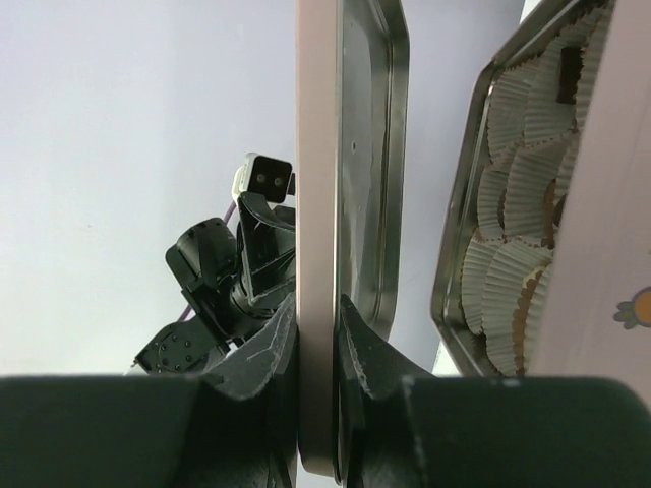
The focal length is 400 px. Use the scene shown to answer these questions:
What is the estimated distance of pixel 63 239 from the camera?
0.577m

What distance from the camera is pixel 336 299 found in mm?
109

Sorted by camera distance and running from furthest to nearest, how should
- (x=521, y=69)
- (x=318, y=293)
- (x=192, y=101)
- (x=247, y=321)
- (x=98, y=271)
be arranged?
1. (x=98, y=271)
2. (x=192, y=101)
3. (x=247, y=321)
4. (x=521, y=69)
5. (x=318, y=293)

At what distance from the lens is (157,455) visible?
30 millimetres

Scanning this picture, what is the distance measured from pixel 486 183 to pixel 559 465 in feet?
0.920

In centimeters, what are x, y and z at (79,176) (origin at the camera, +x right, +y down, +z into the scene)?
(-34.0, -9.5, 54.9)

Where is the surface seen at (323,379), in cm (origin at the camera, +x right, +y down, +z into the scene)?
(0.0, 3.7, 10.8)

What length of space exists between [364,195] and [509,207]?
9.9 cm

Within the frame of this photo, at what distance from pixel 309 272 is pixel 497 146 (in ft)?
0.741

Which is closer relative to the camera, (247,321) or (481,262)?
(481,262)

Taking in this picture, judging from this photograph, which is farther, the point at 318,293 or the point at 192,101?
the point at 192,101

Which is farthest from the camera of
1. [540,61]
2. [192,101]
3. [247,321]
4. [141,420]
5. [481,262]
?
[192,101]

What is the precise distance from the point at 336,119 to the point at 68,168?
0.577 metres

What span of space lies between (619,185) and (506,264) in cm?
13.1

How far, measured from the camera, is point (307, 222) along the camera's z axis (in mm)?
105

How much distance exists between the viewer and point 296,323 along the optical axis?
0.109 m

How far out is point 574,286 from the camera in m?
0.120

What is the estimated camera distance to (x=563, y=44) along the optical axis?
204 millimetres

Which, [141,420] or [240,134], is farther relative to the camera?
[240,134]

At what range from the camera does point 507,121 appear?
26.9 centimetres

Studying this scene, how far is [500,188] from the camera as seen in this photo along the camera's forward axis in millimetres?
271

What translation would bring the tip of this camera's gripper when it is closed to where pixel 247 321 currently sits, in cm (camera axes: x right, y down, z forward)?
(-7.1, 5.3, 23.1)

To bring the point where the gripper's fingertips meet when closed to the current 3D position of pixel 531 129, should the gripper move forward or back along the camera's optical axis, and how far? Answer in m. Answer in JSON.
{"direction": "forward", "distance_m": 0.082}

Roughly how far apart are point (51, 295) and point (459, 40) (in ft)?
2.205

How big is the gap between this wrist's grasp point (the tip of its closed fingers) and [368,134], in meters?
0.091

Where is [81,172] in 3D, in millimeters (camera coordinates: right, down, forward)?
(-336, -101, 547)

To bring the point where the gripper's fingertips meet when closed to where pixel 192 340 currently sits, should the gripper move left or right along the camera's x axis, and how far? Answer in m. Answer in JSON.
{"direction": "left", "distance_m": 0.121}
